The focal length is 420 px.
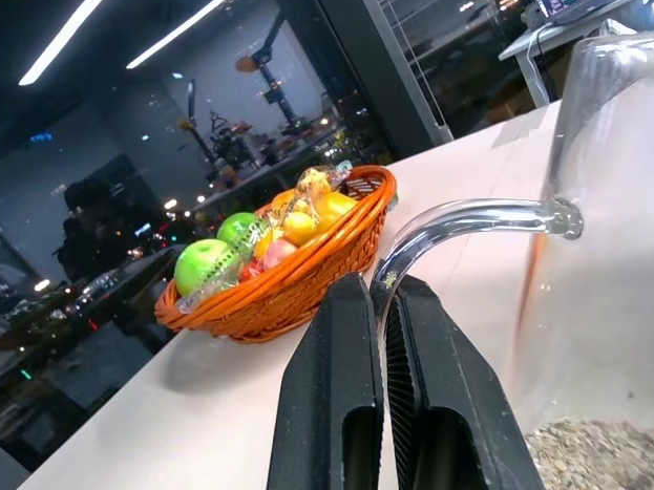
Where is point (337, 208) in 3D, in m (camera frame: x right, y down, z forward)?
(0.010, -0.033, 0.371)

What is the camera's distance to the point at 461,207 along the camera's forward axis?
0.086 meters

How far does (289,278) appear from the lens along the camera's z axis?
0.319m

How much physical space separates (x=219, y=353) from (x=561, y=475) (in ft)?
1.071

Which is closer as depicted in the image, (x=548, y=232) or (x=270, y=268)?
(x=548, y=232)

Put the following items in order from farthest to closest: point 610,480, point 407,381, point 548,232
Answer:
1. point 610,480
2. point 548,232
3. point 407,381

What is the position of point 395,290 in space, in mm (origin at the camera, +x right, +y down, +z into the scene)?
(14, 9, 83)

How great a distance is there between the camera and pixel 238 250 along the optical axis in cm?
38.1

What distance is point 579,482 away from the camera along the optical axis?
13.2 cm

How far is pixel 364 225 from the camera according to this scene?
344mm

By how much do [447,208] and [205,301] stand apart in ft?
0.931

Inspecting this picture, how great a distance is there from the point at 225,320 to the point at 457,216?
0.949ft

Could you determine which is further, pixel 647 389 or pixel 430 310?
pixel 647 389

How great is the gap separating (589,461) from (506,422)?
0.358ft

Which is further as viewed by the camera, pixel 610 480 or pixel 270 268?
pixel 270 268

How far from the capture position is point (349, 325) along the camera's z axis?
0.074 meters

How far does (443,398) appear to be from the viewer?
0.200 feet

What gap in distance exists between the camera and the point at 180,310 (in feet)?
1.133

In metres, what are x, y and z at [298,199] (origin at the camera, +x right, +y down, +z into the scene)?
(-0.025, -0.040, 0.372)

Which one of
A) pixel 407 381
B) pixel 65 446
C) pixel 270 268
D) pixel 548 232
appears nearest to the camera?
pixel 407 381

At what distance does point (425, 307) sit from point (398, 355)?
1.0cm

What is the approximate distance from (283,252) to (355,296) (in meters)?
0.266

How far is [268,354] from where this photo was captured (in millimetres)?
345
